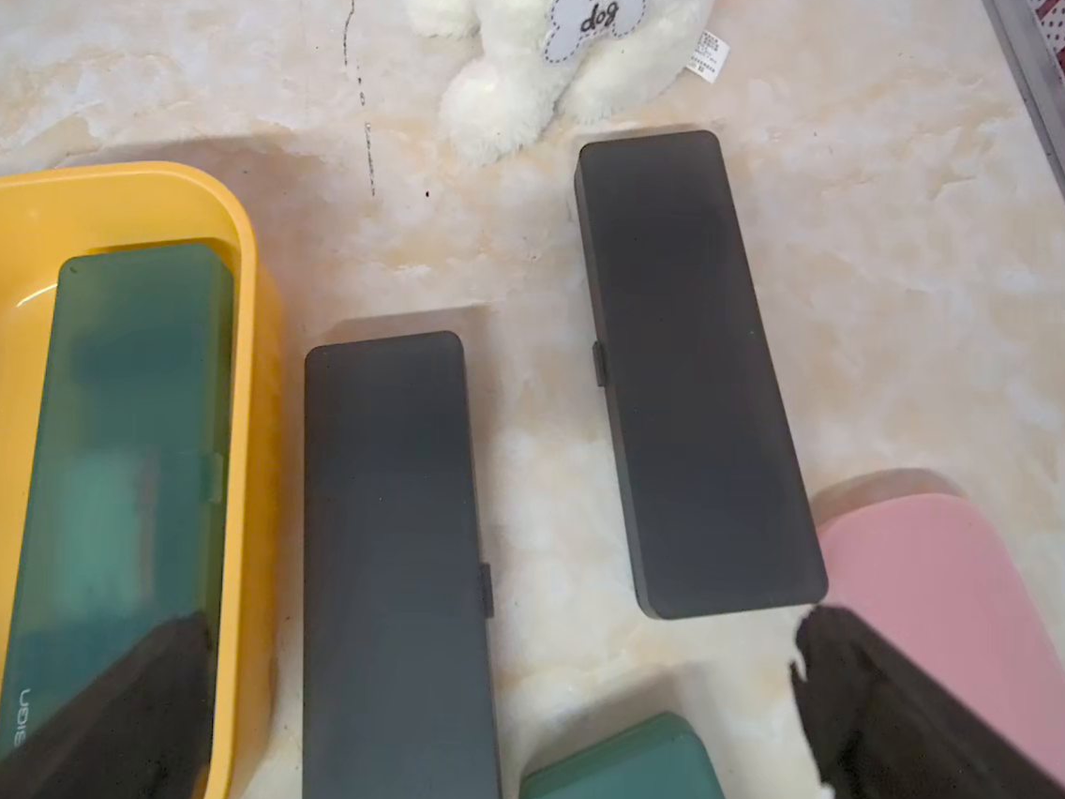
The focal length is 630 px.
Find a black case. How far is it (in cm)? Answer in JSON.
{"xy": [726, 552], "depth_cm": 23.9}
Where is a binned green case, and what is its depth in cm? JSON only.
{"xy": [119, 567], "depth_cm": 24.1}
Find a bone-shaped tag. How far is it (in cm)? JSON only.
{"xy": [588, 17], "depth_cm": 25.6}
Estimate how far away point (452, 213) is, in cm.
32.4
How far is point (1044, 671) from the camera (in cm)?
23.9
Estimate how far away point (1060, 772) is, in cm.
22.6
